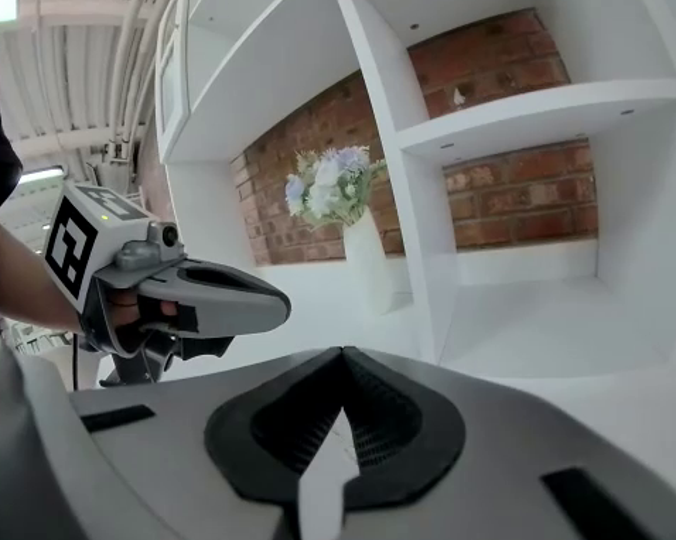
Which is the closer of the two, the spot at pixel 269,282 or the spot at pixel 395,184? the spot at pixel 395,184
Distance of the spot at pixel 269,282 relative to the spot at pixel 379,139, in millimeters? around 606 millimeters
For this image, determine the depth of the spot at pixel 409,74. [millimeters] around 243 millimeters
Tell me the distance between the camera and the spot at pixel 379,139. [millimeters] around 447 millimeters
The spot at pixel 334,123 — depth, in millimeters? around 495 millimeters
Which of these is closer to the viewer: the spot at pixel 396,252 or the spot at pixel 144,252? the spot at pixel 144,252
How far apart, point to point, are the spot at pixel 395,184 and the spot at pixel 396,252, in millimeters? around 373 millimeters
